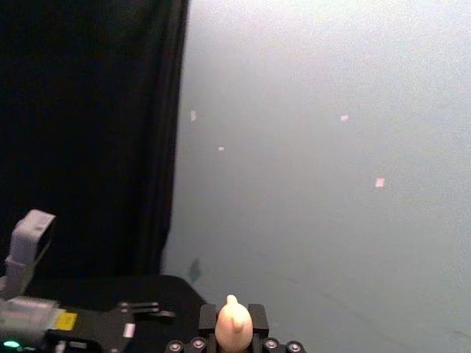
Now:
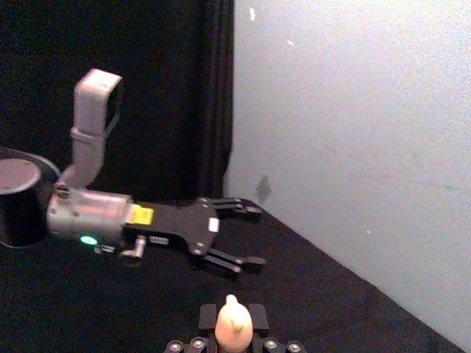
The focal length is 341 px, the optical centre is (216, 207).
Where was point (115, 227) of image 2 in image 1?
[37, 333]
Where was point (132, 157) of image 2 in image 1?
[73, 231]
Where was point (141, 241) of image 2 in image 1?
[61, 346]
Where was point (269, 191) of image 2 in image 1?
[199, 273]
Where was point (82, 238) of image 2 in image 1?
[5, 343]
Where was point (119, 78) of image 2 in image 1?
[54, 217]
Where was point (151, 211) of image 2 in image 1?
[74, 315]
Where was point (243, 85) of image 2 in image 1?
[183, 173]
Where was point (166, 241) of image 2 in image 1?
[84, 345]
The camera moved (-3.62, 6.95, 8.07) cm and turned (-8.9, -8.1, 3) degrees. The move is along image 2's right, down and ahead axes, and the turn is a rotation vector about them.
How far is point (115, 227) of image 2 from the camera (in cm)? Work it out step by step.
Match in image 1: (37, 333)
Lens distortion: small
Corrected for the turn = (37, 333) rotated by (8.9, 8.1, -3) degrees = (105, 277)
Shift in y = 277 − 227 = 50 px
Pixels from centre = 277 − 207 = 70 px
Depth = (focal length × move down − pixels from centre × move ahead) ÷ shift = (341 × 6.95 − 70 × 8.07) ÷ 50 = (2369.95 − 564.9) ÷ 50 = 1805.05 ÷ 50 = 36.1 cm
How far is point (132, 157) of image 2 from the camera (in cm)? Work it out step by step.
Match in image 1: (73, 231)
Lens distortion: small
Corrected for the turn = (73, 231) rotated by (8.9, 8.1, -3) degrees = (127, 184)
Shift in y = 184 − 157 = 27 px
Pixels from centre = 184 − 207 = -23 px
Depth = (focal length × move down − pixels from centre × move ahead) ÷ shift = (341 × 6.95 − (-23) × 8.07) ÷ 27 = (2369.95 − (-185.61)) ÷ 27 = 2555.56 ÷ 27 = 94.7 cm
